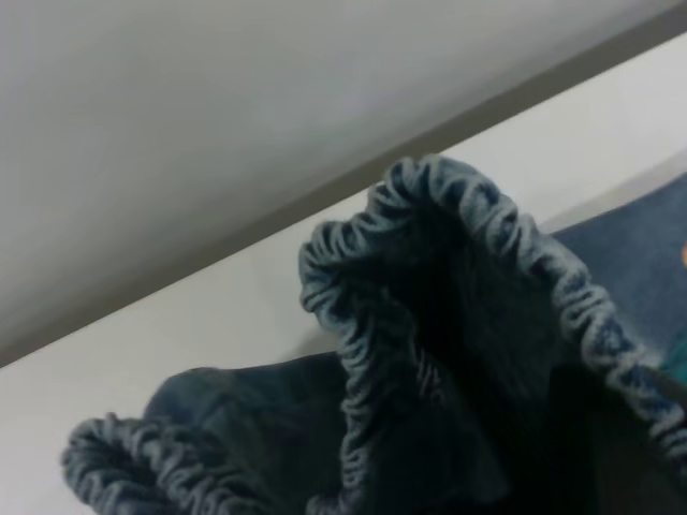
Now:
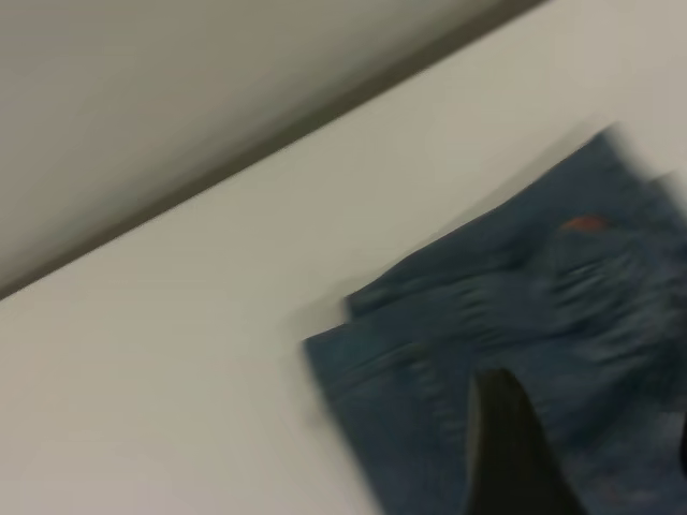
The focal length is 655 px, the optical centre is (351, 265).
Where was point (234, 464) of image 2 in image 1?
out of view
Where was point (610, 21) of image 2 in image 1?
out of view
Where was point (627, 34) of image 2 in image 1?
out of view
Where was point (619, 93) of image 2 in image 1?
out of view
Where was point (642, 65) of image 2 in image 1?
out of view
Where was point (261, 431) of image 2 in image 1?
out of view
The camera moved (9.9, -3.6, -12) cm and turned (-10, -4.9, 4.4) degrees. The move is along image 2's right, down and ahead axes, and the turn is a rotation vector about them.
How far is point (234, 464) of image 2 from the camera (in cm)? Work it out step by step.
Same point in image 1: out of view, so can't triangulate
Depth ≈ 44.3 cm
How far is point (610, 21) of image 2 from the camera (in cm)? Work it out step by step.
Same point in image 1: out of view, so can't triangulate
Depth ≈ 49.6 cm
